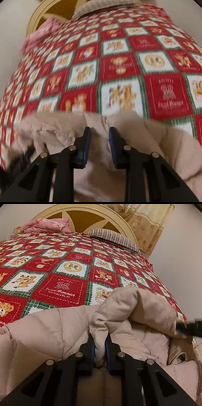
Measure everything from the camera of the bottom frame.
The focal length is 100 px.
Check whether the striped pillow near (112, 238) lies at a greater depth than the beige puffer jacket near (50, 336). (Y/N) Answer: Y
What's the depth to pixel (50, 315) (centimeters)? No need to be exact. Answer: 11 cm
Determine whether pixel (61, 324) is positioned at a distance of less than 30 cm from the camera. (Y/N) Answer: Y
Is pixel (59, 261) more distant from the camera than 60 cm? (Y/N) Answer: N
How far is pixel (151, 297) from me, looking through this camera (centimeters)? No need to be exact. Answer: 14 cm
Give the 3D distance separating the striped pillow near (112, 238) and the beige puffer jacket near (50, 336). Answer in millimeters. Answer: 1083 mm
